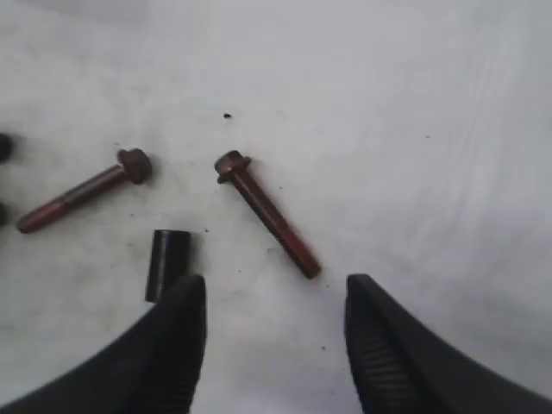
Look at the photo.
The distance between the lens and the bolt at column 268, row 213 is 0.203 m.
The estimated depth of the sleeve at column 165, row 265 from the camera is 0.198 m.
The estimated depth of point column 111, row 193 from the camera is 0.220 m.
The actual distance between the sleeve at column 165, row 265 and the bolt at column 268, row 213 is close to 0.054 m.
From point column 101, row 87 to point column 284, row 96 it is 0.101 m.
